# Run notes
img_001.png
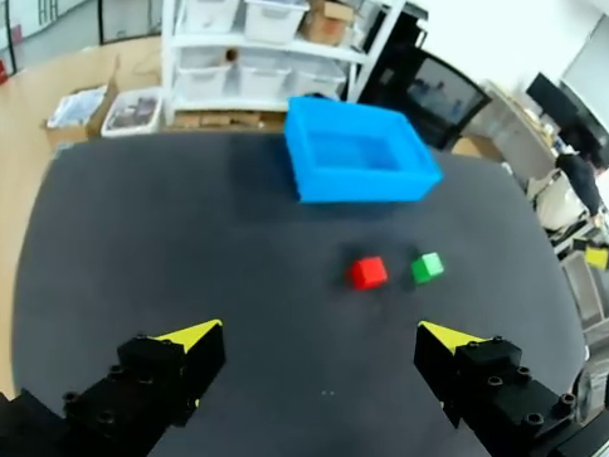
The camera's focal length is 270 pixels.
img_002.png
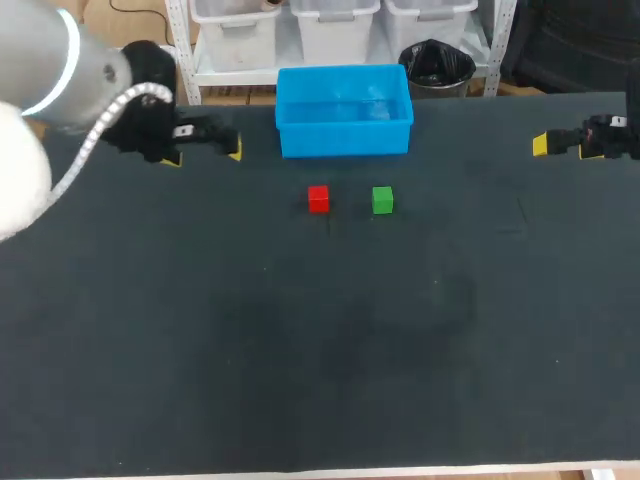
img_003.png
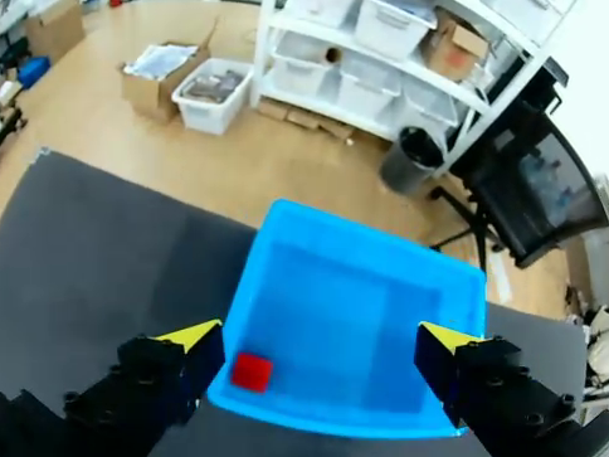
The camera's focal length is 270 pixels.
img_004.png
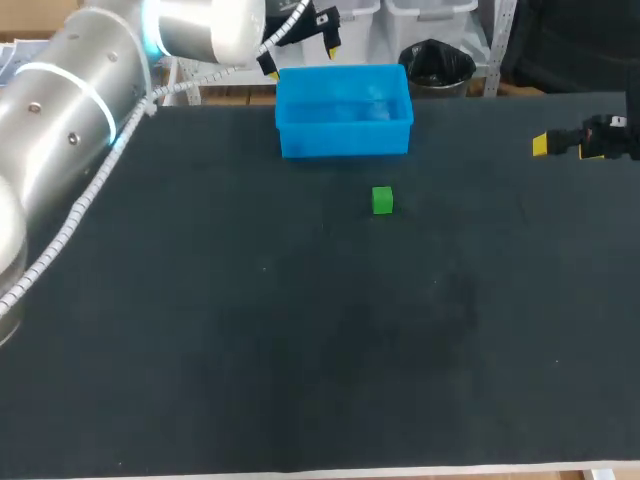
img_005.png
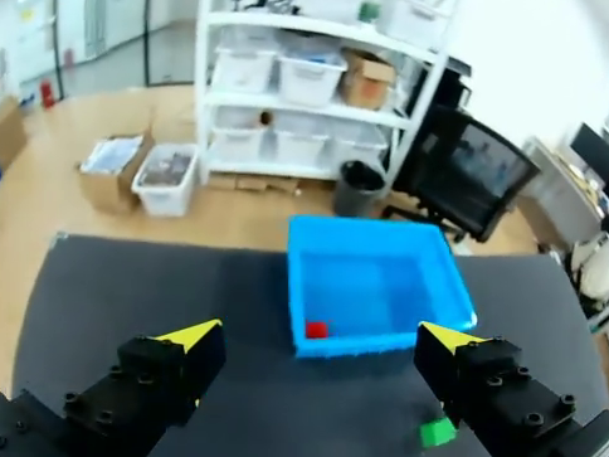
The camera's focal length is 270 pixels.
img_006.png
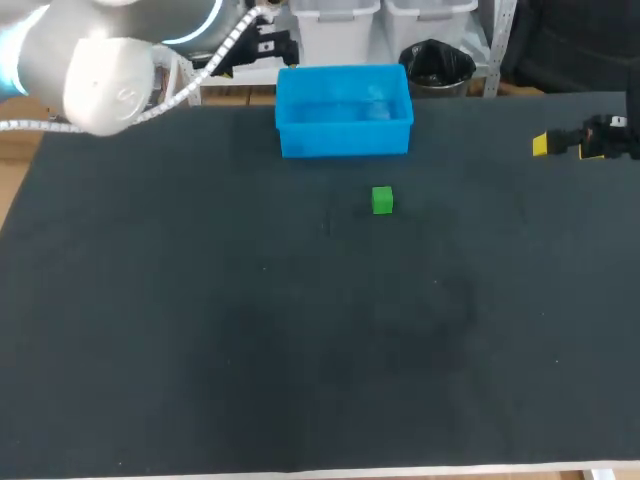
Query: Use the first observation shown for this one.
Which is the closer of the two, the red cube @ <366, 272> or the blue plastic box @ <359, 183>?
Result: red cube
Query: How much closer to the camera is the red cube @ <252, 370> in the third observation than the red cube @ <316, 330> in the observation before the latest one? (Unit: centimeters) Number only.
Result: 9.0
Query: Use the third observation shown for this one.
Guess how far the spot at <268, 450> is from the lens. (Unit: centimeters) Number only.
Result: 18.6
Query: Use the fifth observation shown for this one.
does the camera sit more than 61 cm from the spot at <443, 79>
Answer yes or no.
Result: Yes
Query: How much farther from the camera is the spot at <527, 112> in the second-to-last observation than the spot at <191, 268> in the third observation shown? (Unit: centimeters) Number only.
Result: 132.5
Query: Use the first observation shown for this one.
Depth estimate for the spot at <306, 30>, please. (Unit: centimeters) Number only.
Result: 113.5
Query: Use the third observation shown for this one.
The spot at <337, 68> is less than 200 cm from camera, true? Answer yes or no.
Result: Yes
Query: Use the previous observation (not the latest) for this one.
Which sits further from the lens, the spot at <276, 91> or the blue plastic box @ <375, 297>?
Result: spot at <276, 91>
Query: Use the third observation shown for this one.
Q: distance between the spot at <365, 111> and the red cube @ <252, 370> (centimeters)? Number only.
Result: 127.5
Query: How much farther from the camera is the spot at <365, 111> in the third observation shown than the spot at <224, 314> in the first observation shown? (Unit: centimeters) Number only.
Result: 94.4
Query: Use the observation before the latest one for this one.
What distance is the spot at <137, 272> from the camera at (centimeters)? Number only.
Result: 31.0
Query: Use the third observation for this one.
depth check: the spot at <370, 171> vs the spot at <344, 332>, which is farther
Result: spot at <370, 171>
